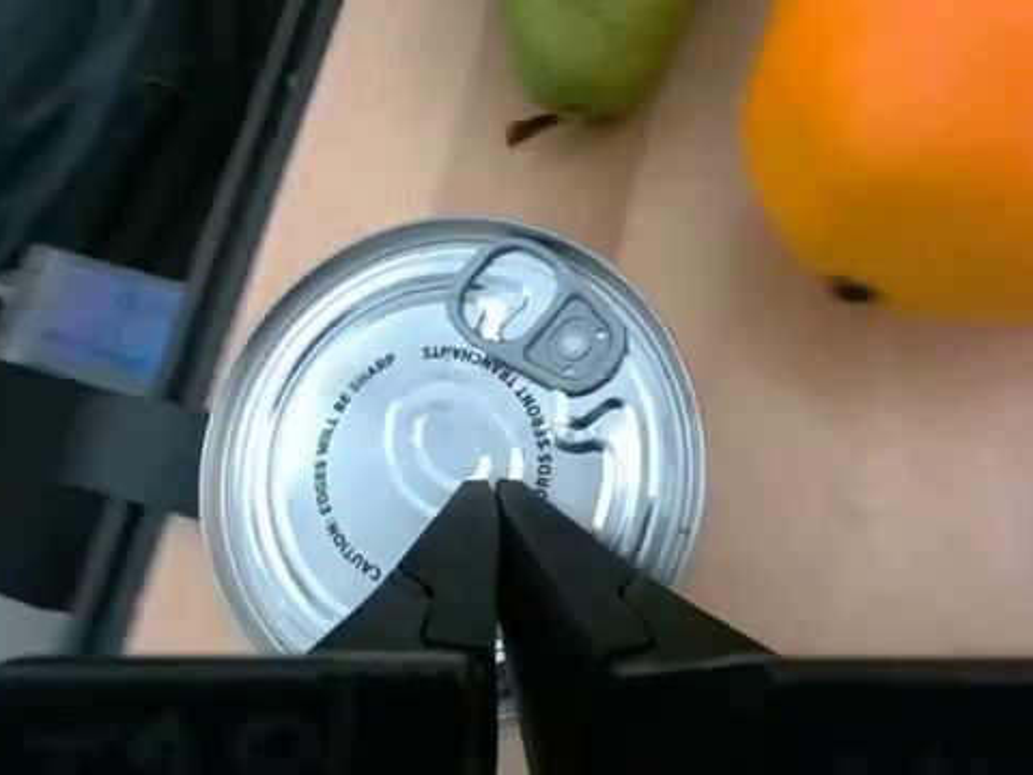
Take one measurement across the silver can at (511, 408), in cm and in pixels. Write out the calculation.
Actual size ≈ 8.3 cm
Edges: (203, 465), (688, 377)
Size in pixels = √((688 − 203)² + (465 − 377)²) = 493 px
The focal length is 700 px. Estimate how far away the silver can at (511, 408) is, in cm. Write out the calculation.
Depth = focal length × actual size ÷ size in pixels = 700 × 8.3 ÷ 493 = 11.8 cm
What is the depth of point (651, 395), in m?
0.11
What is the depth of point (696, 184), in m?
0.14
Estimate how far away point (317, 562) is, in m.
0.12
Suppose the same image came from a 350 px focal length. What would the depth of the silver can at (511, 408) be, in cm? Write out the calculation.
Depth = focal length × actual size ÷ size in pixels = 350 × 8.3 ÷ 493 = 5.9 cm
